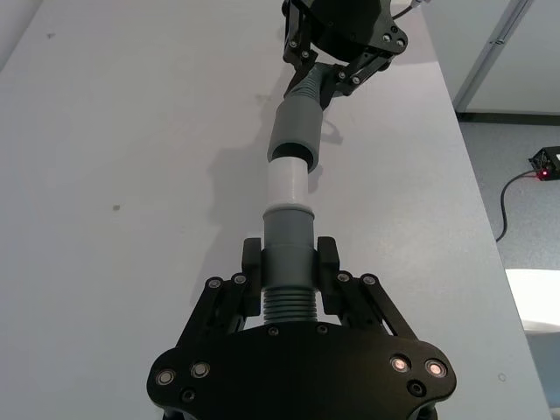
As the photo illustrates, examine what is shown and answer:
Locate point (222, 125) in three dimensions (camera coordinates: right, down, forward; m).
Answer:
(-0.057, -0.086, 0.347)

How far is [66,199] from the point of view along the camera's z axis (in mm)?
294

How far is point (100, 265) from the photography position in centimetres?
26.6

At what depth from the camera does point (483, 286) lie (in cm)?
27.1

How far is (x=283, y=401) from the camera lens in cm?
9.8

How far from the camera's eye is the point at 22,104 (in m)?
0.343

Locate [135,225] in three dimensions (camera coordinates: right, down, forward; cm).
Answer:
(-11.9, 1.2, 28.4)

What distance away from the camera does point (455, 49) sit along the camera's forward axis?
1.178m

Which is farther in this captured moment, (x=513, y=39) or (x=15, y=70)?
(x=513, y=39)

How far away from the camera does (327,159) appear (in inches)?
12.93

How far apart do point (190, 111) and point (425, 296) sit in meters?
0.279

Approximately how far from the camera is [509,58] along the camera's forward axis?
1.206 meters

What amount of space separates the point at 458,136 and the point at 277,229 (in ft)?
0.895

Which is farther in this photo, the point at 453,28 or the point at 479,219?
the point at 453,28

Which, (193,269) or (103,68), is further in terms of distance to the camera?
(103,68)

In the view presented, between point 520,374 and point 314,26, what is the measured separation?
28.1cm

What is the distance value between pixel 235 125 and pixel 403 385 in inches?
11.57

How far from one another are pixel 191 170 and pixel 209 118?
6.6 centimetres

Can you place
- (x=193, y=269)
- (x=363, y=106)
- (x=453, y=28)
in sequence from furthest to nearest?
(x=453, y=28) > (x=363, y=106) > (x=193, y=269)

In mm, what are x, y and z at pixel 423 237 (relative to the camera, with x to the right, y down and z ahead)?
(122, 23, 292)

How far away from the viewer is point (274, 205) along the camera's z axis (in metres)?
0.177

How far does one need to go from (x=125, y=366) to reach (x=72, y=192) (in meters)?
0.157

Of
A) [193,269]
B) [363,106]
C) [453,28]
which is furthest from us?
[453,28]
